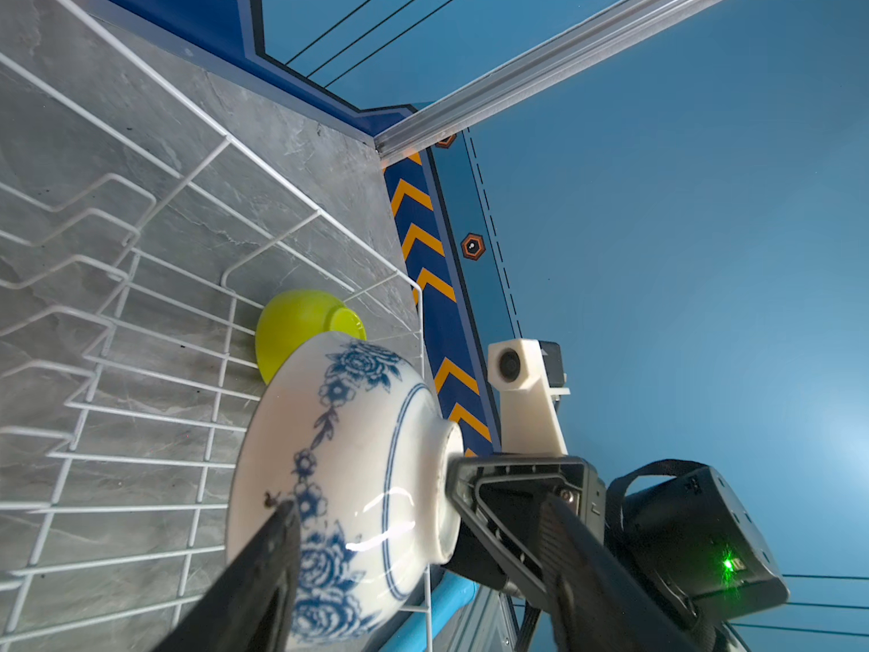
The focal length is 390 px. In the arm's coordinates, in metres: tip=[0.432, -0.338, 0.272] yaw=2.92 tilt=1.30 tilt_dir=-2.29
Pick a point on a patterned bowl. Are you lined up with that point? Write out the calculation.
Patterned bowl: at (352, 443)
Spot straight below the gripper: (236, 532)
Error right in the picture ≈ 0.011 m
Error up in the picture ≈ 0.023 m
Picture right, in the arm's axes = (cos(yaw), sin(yaw)) = (cos(2.92), sin(2.92)) = (-0.976, 0.220)
Picture up, in the arm's axes = (-sin(yaw), cos(yaw)) = (-0.220, -0.976)
Move = error right × picture right + error up × picture up = 0.011 × (-0.976, 0.220) + 0.023 × (-0.220, -0.976) = (-0.016, -0.020) m
New position = tip + move = (0.432, -0.338) + (-0.016, -0.020) = (0.416, -0.358) m
Distance to move = √((-0.016)² + (-0.020)²) = 0.026 m
Lined up (within 0.02 m)? 0.026 ≥ 0.02, so no
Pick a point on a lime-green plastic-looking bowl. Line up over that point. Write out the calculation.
Lime-green plastic-looking bowl: at (302, 314)
Spot straight below the gripper: (236, 532)
Error right in the picture ≈ 0.115 m
Error up in the picture ≈ 0.164 m
Picture right, in the arm's axes = (cos(yaw), sin(yaw)) = (cos(2.92), sin(2.92)) = (-0.976, 0.220)
Picture up, in the arm's axes = (-sin(yaw), cos(yaw)) = (-0.220, -0.976)
Move = error right × picture right + error up × picture up = 0.115 × (-0.976, 0.220) + 0.164 × (-0.220, -0.976) = (-0.148, -0.135) m
New position = tip + move = (0.432, -0.338) + (-0.148, -0.135) = (0.284, -0.473) m
Distance to move = √((-0.148)² + (-0.135)²) = 0.200 m
Lined up already (within 0.02 m)? 0.200 ≥ 0.02, so no
